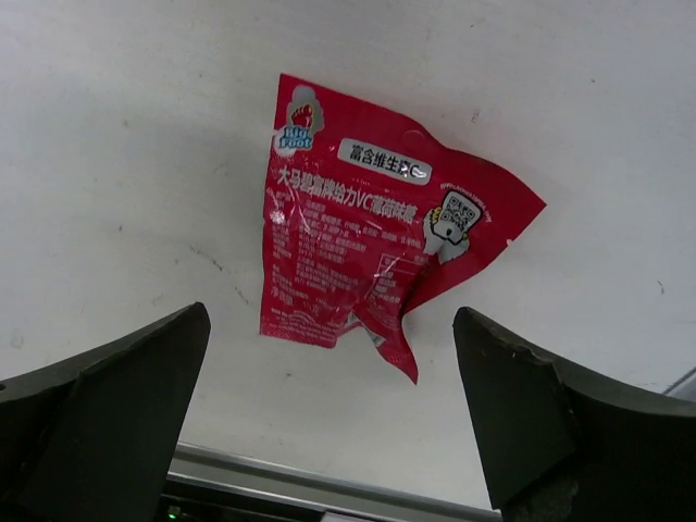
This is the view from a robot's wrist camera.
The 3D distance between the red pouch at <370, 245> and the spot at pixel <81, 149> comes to 0.10 m.
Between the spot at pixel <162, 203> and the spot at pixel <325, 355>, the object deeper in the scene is the spot at pixel <325, 355>.
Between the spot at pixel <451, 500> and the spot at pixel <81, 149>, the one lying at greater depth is the spot at pixel <451, 500>.
